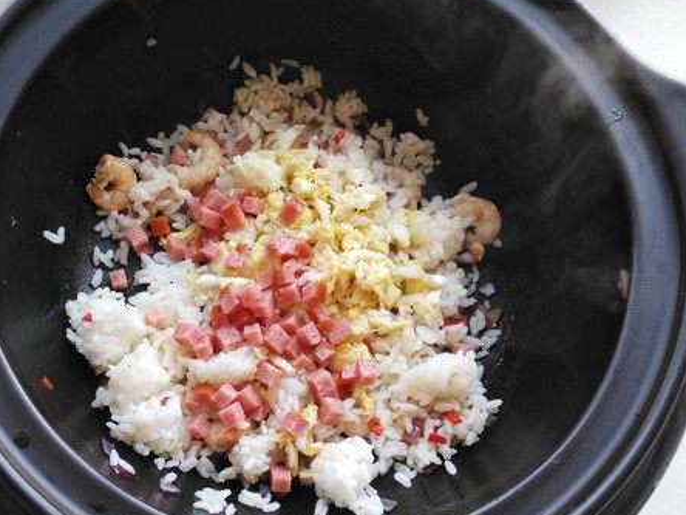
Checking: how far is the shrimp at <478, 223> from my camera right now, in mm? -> Around 560 mm.
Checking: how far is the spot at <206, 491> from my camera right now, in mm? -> Around 513 mm.
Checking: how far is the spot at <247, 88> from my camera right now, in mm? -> Around 579 mm.
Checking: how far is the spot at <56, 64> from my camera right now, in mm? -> Around 511 mm.
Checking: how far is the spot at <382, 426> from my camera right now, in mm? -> Around 532 mm.
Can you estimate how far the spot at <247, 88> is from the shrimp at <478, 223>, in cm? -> Best guess: 11.1 cm.
